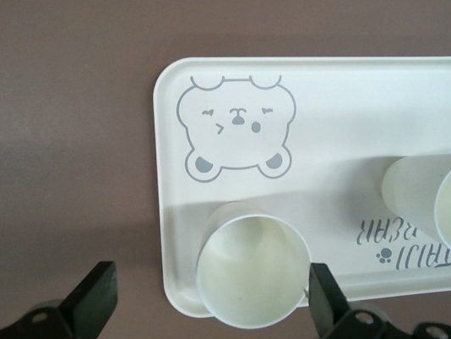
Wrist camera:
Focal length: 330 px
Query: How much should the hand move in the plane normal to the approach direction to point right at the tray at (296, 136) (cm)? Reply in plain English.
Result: To center the tray on the tool axis, the gripper moves 6.7 centimetres to the right and 6.9 centimetres up.
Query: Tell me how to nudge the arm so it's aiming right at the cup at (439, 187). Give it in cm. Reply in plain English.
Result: In the plane normal to the approach direction, the tool must move to align with the cup at (439, 187) by 15.2 centimetres to the right and 3.6 centimetres up.
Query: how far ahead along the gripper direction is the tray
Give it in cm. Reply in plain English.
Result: Counting only the direction the gripper points, the tray is ahead of the jaw tips by 13.4 centimetres.
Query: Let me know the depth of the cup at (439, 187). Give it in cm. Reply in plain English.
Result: The cup at (439, 187) appears at a camera distance of 22.2 centimetres.
